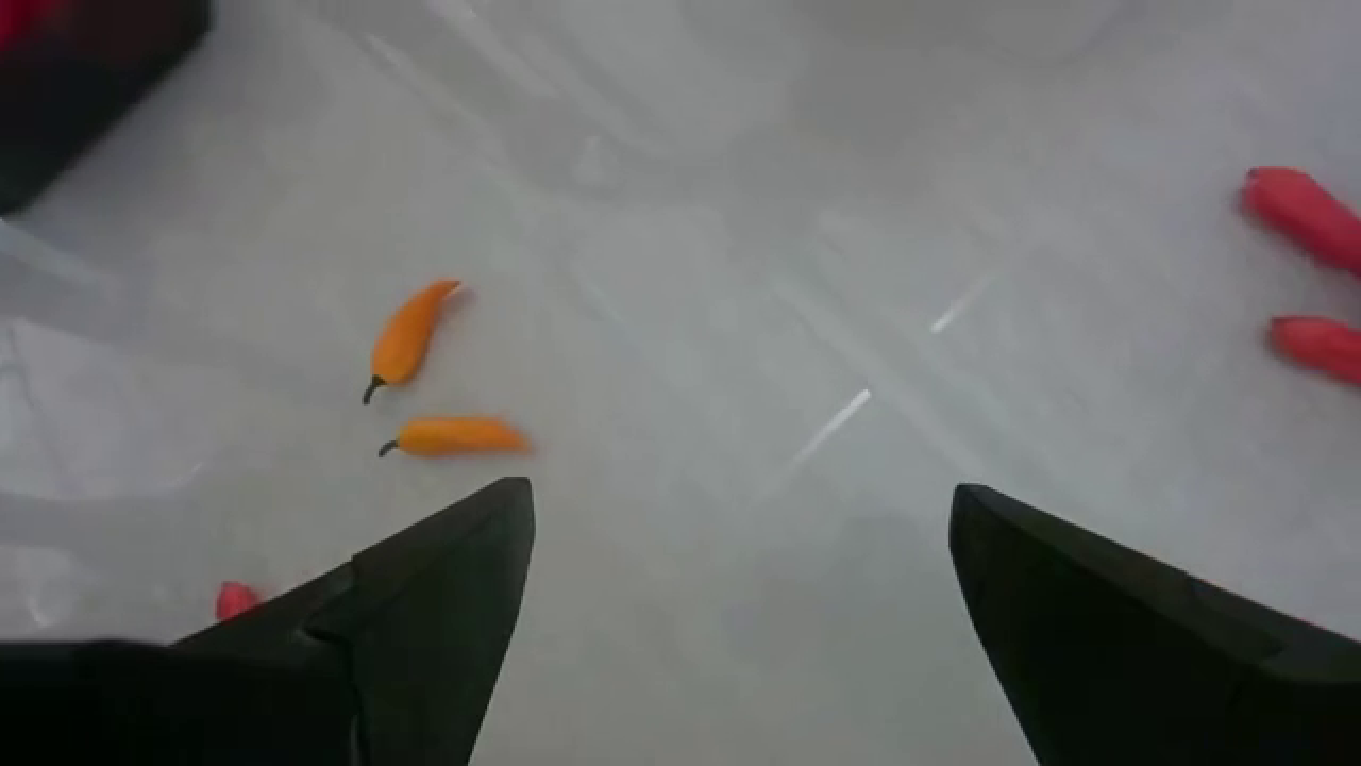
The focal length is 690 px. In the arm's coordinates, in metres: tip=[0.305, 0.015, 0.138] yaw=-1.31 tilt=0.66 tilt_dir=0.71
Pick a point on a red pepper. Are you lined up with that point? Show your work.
Red pepper: pixel (1287, 201)
Going straight down, the gripper lands at: (845, 528)
Gap right in the picture ≈ 0.145 m
Gap up in the picture ≈ 0.103 m
Picture right, in the arm's axes = (cos(yaw), sin(yaw)) = (cos(-1.31), sin(-1.31)) = (0.258, -0.966)
Picture up, in the arm's axes = (-sin(yaw), cos(yaw)) = (0.966, 0.258)
Move = gap right * picture right + gap up * picture up = 0.145 * (0.258, -0.966) + 0.103 * (0.966, 0.258) = (0.137, -0.113) m
New position = tip + move = (0.305, 0.015) + (0.137, -0.113) = (0.442, -0.098) m
Length of the move = sqrt(0.137^2 + (-0.113)^2) = 0.178 m
Lined up (within 0.02 m)? 0.178 >= 0.02, so no
